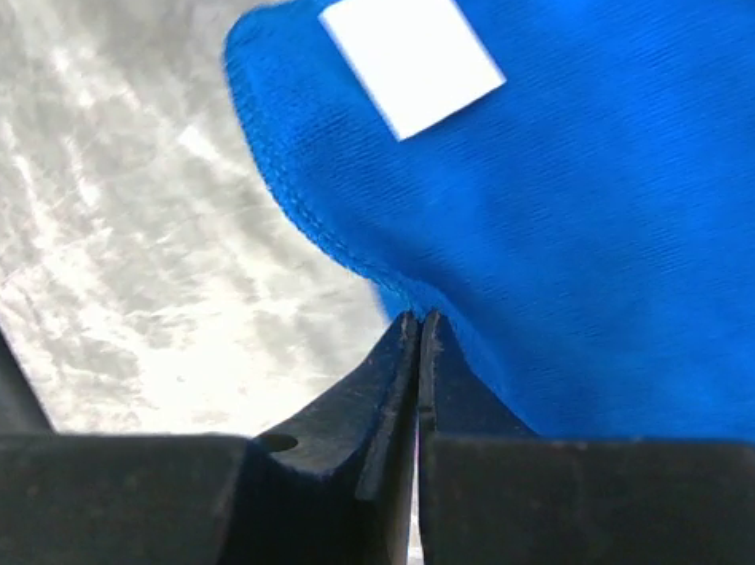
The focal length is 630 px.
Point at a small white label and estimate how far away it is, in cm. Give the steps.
Location: (402, 31)
Opposite edges: (361, 80), (463, 15)
Apparent size = sqrt((463 - 361)^2 + (80 - 15)^2) = 121 px
Real size ≈ 2.8 cm
Depth = focal length * real size / apparent size = 630 * 2.8 / 121 = 14.6 cm
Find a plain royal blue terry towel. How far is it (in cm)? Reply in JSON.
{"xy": [674, 236], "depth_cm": 15.4}
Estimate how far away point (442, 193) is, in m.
0.157
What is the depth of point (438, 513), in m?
0.031
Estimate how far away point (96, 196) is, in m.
0.183
